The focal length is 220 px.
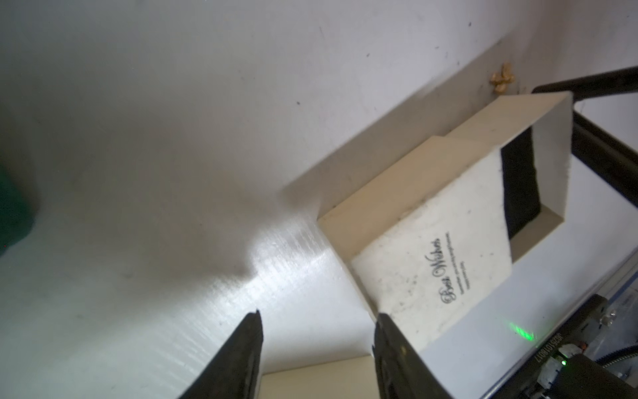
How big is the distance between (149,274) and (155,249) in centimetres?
1.1

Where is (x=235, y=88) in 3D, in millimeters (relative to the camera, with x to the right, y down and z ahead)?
(-30, -37, 81)

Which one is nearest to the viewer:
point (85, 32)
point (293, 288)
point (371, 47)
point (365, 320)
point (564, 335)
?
point (85, 32)

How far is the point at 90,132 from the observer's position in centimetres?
7.2

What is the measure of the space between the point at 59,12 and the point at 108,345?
11.3cm

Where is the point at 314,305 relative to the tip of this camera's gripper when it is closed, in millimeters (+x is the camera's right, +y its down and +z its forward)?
(-2, 6, 30)

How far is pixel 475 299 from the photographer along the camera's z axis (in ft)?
0.405

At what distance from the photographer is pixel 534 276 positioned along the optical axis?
0.673 feet

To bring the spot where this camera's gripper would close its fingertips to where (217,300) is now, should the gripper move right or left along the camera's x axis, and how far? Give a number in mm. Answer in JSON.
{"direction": "left", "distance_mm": 47}

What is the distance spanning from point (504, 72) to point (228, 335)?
0.197 m

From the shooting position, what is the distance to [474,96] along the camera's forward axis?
12.0 cm

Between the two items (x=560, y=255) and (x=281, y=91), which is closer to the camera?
(x=281, y=91)

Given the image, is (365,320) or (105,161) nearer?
(105,161)

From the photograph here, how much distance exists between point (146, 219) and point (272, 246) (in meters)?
0.051

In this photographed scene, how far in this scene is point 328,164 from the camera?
0.102m

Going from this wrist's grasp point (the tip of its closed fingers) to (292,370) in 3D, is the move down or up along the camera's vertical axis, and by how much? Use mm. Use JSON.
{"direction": "down", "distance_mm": 46}

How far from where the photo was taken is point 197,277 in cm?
9.9

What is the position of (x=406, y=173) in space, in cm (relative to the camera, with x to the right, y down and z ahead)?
(4.2, -1.1, 10.5)

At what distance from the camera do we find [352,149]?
4.08 inches

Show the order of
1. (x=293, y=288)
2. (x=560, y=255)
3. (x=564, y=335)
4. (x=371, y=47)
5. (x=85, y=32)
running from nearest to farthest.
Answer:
1. (x=85, y=32)
2. (x=371, y=47)
3. (x=293, y=288)
4. (x=560, y=255)
5. (x=564, y=335)

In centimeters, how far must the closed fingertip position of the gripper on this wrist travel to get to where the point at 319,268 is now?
2.8

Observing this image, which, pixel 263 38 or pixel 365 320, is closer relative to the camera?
pixel 263 38

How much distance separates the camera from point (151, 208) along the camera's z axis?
0.276 feet

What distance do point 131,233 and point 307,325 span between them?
3.77 inches

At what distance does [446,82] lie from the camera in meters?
0.110

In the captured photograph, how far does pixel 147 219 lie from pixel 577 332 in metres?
0.448

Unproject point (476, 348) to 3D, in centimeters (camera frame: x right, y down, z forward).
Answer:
(14.8, 13.2, 20.7)
